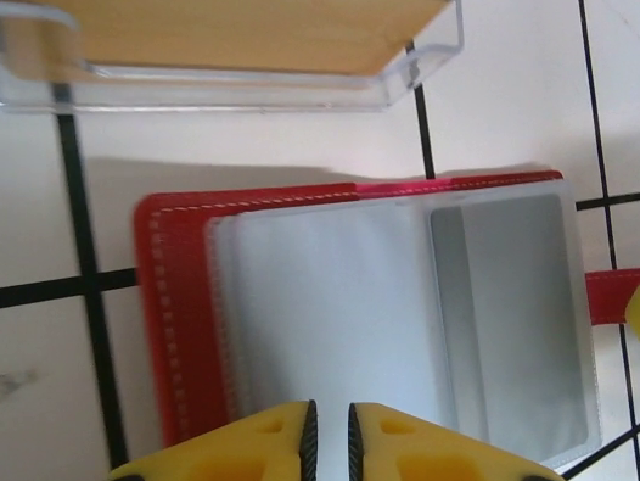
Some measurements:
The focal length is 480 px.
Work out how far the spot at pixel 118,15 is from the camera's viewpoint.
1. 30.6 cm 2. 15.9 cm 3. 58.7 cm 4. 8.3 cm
4. 8.3 cm
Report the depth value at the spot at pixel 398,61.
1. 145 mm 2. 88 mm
1. 145 mm
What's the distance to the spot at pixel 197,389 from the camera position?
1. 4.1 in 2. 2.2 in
1. 4.1 in
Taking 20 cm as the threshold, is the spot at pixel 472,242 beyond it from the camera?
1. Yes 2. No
2. No
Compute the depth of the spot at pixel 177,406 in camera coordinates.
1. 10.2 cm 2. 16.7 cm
1. 10.2 cm
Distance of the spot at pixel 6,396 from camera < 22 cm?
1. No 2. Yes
2. Yes
